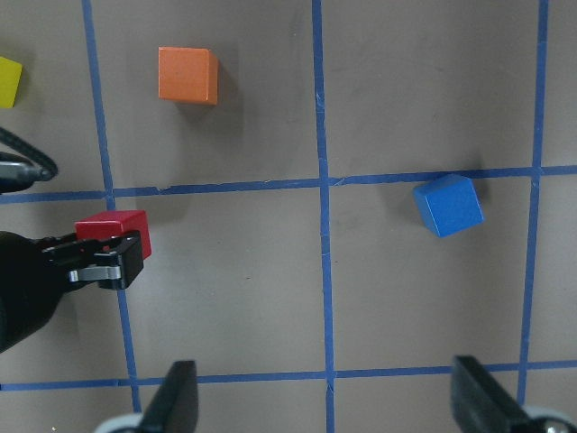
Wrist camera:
Q: Measure the straight-line distance from point column 90, row 177 to point column 341, row 135. I need it in centimeters. Return JSON.
A: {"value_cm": 28.6}
Q: What depth does the camera see point column 416, row 19 at? I need it in centimeters. Return JSON.
A: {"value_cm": 43.8}
Q: What depth would a depth sensor at the camera report for point column 487, row 45? I need it in centimeters. Return JSON.
A: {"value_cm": 44.2}
Q: Estimate the camera's range to point column 512, row 256. I need it in centimeters. Return JSON.
A: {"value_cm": 48.4}
Q: If I'm looking through this camera, how far away is point column 341, row 135? I need it in centimeters. Return JSON.
A: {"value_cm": 46.2}
Q: How much further from the camera does point column 202, row 213 appear to be than point column 480, row 411? I need it in centimeters. Return JSON.
A: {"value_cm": 35.8}
Q: Estimate the camera's range to point column 90, row 177. I need it in centimeters. Return JSON.
A: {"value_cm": 47.5}
